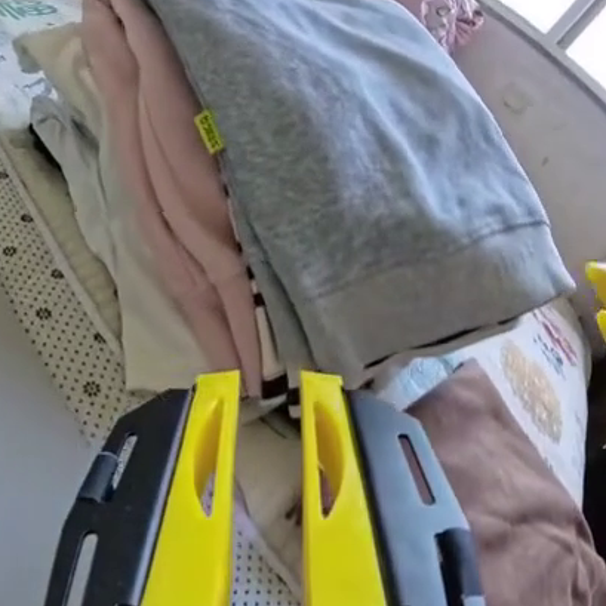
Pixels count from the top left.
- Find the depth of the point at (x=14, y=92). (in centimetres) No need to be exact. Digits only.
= 40
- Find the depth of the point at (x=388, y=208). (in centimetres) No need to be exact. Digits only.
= 25
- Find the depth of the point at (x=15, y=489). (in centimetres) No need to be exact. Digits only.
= 16
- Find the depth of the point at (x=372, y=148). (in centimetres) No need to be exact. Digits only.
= 26
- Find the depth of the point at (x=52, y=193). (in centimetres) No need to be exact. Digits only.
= 32
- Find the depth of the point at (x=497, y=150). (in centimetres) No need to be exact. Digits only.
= 34
